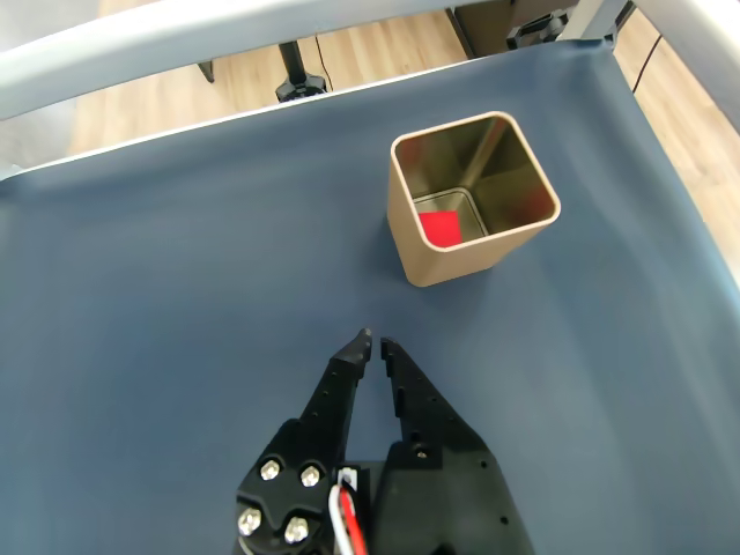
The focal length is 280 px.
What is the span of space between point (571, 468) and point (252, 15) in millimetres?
396

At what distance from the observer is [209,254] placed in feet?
0.810

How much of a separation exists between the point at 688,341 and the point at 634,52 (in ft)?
5.627

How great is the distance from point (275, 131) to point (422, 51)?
1.401 meters

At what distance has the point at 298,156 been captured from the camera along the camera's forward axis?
27.5 centimetres

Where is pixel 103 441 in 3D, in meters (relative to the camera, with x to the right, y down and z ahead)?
(-0.194, 0.123, 0.212)

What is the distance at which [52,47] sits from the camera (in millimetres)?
209

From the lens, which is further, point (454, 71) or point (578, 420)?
point (454, 71)

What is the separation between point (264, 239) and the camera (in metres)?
0.249

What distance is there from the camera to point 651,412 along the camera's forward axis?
0.655 ft

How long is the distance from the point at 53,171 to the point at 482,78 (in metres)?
0.442

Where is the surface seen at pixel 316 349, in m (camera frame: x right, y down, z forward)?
(-0.036, 0.057, 0.224)

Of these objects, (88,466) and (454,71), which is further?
(454,71)

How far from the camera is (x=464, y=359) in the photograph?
0.721 ft

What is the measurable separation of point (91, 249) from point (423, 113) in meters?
0.333

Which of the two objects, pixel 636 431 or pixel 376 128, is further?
pixel 376 128

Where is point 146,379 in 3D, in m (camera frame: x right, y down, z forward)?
(-0.168, 0.080, 0.221)

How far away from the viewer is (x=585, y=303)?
0.742 feet

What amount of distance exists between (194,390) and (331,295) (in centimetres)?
12.5

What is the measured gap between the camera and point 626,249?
0.235 m

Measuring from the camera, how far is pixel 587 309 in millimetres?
225
